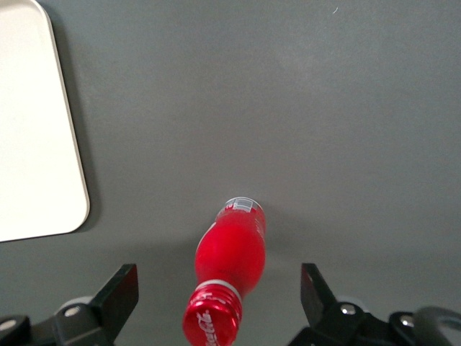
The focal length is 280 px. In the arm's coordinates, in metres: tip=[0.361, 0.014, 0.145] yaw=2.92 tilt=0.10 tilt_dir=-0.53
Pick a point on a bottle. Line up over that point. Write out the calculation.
Bottle: pixel (231, 251)
Where the gripper would land: (216, 268)
Error right in the picture ≈ 0.006 m
Error up in the picture ≈ 0.000 m
Picture right, in the arm's axes = (cos(yaw), sin(yaw)) = (cos(2.92), sin(2.92)) = (-0.976, 0.220)
Picture up, in the arm's axes = (-sin(yaw), cos(yaw)) = (-0.220, -0.976)
Move = error right × picture right + error up × picture up = 0.006 × (-0.976, 0.220) + 0.000 × (-0.220, -0.976) = (-0.006, 0.001) m
New position = tip + move = (0.361, 0.014) + (-0.006, 0.001) = (0.355, 0.015) m
Length of the move = √((-0.006)² + 0.001²) = 0.006 m
Already lined up (within 0.02 m)? 0.006 < 0.02, so yes
